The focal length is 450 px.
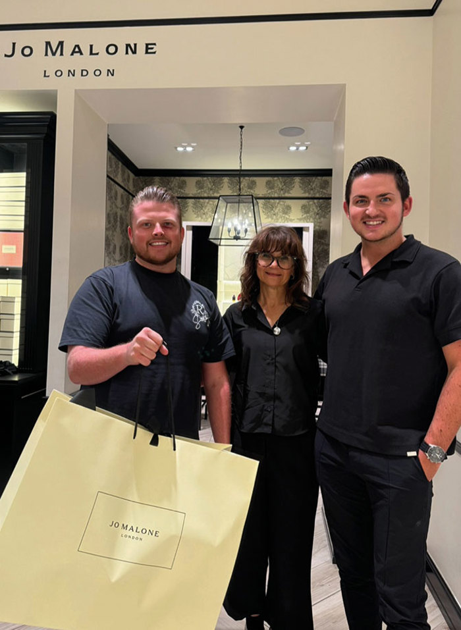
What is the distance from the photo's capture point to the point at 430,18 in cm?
214

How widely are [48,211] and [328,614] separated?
2.56 m

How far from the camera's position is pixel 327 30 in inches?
87.1

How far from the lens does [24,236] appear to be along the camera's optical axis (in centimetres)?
268

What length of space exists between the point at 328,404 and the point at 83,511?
2.59 feet

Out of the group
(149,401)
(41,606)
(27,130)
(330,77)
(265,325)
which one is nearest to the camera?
(41,606)

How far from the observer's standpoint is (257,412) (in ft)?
4.75

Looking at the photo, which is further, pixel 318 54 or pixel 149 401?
pixel 318 54

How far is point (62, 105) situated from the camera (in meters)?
2.38

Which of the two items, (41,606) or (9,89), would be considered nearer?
(41,606)

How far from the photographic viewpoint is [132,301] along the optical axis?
130 centimetres

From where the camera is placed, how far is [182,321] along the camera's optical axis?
4.41 ft

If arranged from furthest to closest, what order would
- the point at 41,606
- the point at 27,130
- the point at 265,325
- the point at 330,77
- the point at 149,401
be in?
the point at 27,130 > the point at 330,77 > the point at 265,325 > the point at 149,401 > the point at 41,606

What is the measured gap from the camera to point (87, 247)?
262 centimetres

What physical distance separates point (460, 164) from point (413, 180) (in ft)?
1.24

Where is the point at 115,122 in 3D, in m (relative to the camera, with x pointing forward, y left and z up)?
(2.72, 0.70, 1.17)

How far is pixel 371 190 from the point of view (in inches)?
49.8

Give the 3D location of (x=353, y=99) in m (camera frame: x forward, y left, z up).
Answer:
(2.20, -0.61, 1.06)

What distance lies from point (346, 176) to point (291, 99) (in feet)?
1.88

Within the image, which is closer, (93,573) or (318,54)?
(93,573)

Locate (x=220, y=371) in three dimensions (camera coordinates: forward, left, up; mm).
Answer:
(1460, 33, -186)

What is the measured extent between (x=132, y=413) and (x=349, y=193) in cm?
91

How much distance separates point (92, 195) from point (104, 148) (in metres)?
0.37
